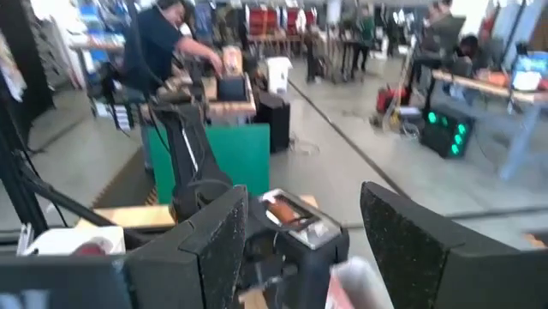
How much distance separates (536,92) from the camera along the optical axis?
2.44 meters

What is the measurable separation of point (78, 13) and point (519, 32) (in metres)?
5.74

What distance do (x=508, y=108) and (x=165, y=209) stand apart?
3252mm

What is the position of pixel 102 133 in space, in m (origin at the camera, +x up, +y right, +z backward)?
(0.239, -2.161, -3.504)

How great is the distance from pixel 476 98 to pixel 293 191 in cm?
249.7

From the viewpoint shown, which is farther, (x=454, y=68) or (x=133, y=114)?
(x=454, y=68)

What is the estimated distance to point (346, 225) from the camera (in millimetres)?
2048

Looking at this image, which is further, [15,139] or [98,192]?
[98,192]

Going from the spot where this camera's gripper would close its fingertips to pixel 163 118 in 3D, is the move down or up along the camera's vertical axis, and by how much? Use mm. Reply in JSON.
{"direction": "up", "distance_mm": 89}

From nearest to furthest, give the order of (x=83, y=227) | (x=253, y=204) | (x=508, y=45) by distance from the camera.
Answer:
(x=253, y=204)
(x=83, y=227)
(x=508, y=45)

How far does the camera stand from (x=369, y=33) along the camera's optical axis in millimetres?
5204

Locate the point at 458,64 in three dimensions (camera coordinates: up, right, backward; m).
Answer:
(0.977, 2.083, -3.079)

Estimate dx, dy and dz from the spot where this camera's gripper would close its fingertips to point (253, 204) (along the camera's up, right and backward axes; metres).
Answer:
(-0.067, -0.042, -0.348)

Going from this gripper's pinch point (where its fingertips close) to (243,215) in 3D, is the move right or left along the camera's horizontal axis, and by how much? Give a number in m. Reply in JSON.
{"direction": "left", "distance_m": 0.021}

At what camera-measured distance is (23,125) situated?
3190mm

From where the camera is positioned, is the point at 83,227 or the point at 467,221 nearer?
the point at 83,227

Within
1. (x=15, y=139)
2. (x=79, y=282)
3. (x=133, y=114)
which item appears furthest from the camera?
(x=133, y=114)

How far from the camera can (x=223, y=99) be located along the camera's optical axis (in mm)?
2049

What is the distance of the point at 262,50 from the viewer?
524.4cm

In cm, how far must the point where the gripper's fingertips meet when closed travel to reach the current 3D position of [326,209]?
218.0

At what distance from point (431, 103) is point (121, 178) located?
137.07 inches

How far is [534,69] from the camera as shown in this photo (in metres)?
2.44

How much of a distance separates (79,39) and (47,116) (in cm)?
126.9

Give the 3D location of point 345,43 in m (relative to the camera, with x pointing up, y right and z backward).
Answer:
(2.103, 1.413, -5.353)

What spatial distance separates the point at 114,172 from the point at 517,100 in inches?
151.28

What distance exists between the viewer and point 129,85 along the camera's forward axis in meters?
2.02

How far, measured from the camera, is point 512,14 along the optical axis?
3.16 meters
